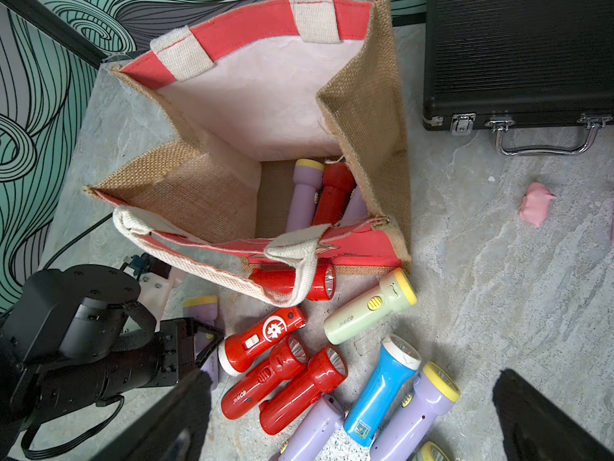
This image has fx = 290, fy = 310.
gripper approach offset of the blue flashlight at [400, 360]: 164mm
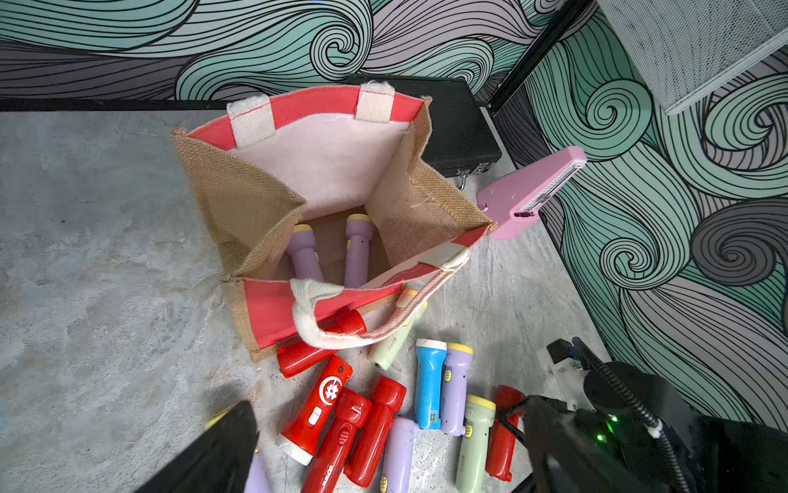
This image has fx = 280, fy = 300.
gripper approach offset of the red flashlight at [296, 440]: 131mm
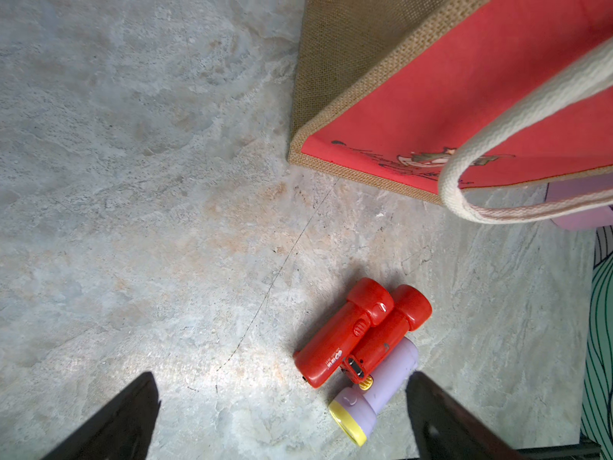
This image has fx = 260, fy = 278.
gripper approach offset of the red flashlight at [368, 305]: 148mm
